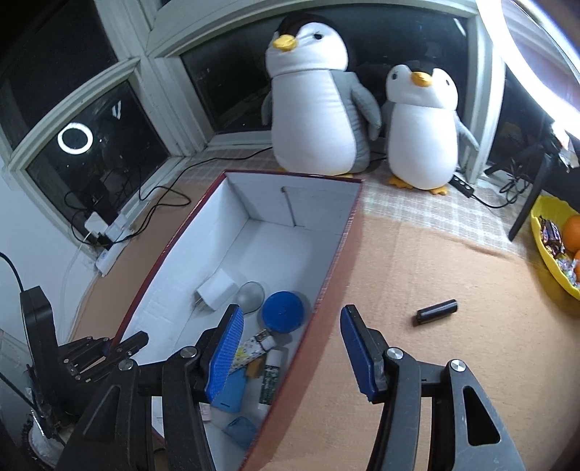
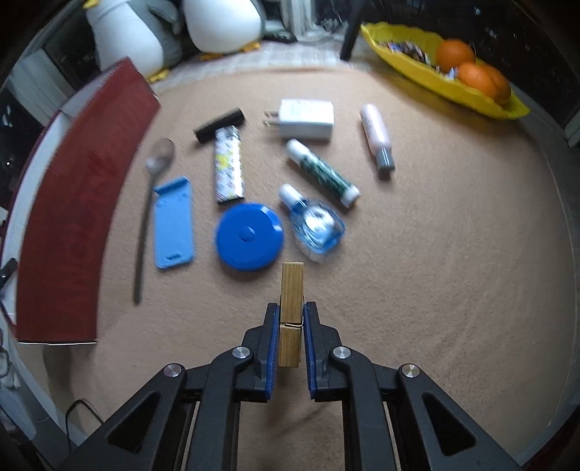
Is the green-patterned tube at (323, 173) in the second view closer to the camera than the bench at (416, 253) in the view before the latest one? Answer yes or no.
Yes.
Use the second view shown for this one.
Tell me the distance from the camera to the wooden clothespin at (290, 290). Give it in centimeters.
12.0 cm.
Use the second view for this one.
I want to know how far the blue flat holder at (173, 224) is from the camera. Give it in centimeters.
17.2 cm.
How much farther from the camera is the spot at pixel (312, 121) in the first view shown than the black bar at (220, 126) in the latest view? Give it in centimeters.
10.6 cm.
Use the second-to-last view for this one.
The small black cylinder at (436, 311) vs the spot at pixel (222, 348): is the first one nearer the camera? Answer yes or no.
No.
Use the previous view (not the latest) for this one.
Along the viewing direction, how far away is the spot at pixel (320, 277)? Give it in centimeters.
28.1 cm.
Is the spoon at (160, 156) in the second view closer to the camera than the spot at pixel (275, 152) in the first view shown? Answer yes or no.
Yes.
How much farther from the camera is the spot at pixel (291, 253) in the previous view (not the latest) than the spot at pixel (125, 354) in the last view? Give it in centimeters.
16.1 cm.
